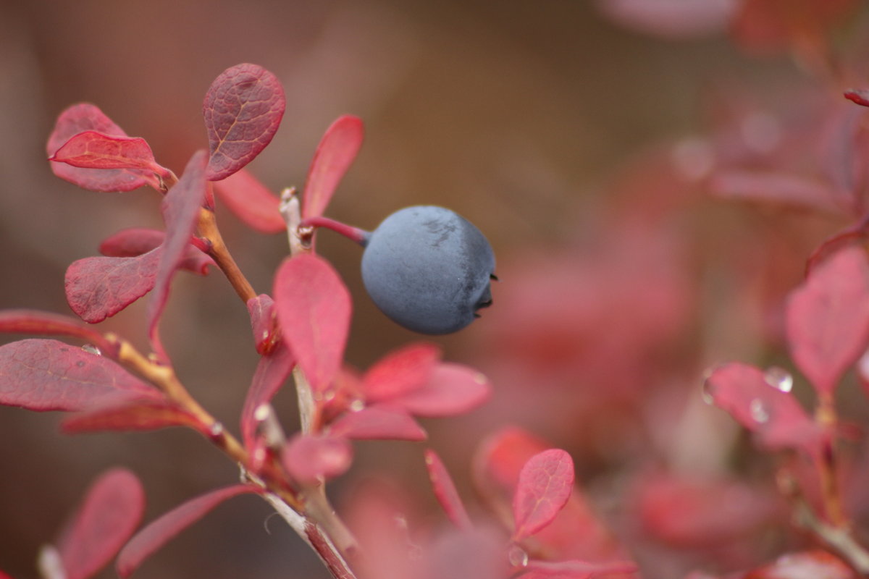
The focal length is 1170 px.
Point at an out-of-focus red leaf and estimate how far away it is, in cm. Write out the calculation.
Pixel: (175, 235)
Edges: (155, 349), (198, 152)
Size in pixels = sqrt((198 - 155)^2 + (349 - 152)^2) = 202 px
Real size ≈ 1.2 cm
Distance = focal length * real size / size in pixels = 1170 * 1.2 / 202 = 7.0 cm
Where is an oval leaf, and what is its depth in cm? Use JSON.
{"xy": [313, 316], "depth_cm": 7.4}
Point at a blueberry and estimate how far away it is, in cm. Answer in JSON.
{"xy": [429, 270], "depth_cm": 8.3}
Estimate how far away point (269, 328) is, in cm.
7.7
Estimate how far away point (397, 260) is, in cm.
8.3
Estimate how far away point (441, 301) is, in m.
0.08
